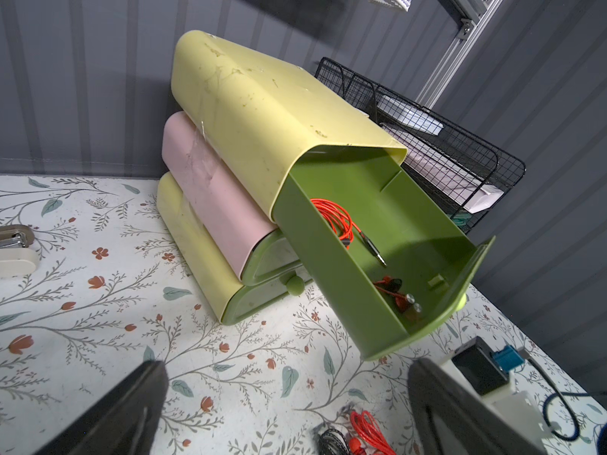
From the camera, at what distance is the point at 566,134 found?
1.872 feet

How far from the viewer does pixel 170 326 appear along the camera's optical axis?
265 mm

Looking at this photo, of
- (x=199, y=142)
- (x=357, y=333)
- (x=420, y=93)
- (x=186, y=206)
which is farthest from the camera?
(x=420, y=93)

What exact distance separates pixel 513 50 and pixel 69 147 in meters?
0.904

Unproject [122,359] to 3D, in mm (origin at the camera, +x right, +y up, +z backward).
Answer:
(-169, -115, -224)

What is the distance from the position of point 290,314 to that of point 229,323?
92mm

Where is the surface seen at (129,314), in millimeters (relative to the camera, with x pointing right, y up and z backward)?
(-182, -86, -253)

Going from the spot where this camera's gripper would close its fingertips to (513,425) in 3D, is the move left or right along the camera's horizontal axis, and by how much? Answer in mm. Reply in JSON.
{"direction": "right", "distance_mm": 172}

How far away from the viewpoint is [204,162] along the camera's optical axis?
245 millimetres

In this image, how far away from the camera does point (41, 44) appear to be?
0.271m

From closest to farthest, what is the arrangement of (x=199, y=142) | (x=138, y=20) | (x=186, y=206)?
(x=199, y=142)
(x=186, y=206)
(x=138, y=20)

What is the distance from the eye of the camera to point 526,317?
0.636 metres

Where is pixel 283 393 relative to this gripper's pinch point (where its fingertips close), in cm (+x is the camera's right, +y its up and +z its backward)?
(-1.5, -11.4, -17.5)

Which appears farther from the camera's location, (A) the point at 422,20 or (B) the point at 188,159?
(A) the point at 422,20

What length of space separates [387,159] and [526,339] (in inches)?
20.71

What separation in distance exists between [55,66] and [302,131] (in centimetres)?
34.6

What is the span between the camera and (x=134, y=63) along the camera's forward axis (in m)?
0.332

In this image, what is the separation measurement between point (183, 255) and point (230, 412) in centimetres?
16.9

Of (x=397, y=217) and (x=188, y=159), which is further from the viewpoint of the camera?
(x=397, y=217)

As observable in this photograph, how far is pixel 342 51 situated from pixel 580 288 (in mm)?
665

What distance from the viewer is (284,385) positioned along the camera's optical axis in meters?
0.277

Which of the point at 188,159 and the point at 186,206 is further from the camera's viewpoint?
the point at 186,206

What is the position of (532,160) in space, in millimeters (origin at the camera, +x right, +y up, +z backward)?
(506, 140, -609)

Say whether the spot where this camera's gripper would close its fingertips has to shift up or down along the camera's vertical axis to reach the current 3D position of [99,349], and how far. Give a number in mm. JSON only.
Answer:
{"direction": "down", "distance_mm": 55}

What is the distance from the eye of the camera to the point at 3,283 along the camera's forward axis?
22.0 cm

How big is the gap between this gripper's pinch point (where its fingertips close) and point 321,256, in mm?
84

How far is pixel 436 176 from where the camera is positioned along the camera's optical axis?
1.807 feet
